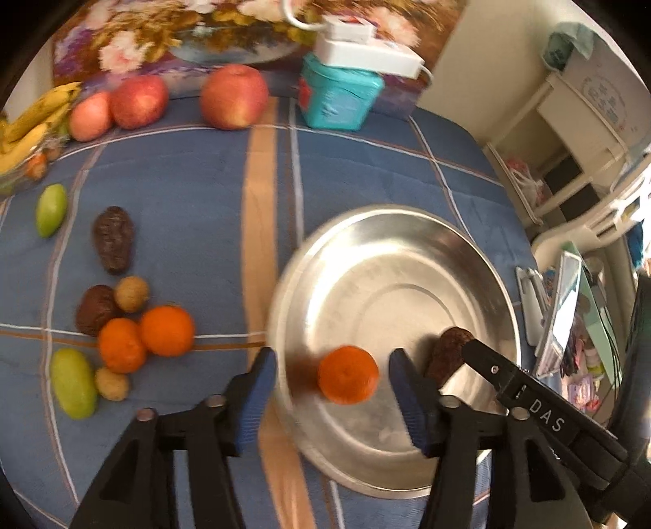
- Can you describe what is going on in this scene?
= Black robot grippers reach over a table where assorted fruit is laid out beside a shiny metal dish. Some of the fruit sits on the cloth, and one gripper is at a dark brown, wrinkled fruit over the dish. A patterned, colourful backdrop and a cluttered shelf area are visible beyond the table.
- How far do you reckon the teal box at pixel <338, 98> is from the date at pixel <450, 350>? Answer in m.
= 0.272
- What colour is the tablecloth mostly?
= Mostly blue
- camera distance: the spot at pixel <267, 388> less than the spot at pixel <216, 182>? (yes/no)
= Yes
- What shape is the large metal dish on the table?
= The metal dish is round.
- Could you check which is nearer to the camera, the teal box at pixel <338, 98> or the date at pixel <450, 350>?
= date
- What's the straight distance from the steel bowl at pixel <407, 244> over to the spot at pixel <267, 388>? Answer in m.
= 0.176
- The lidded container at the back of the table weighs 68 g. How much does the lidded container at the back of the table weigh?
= The lidded container weighs 68 g.
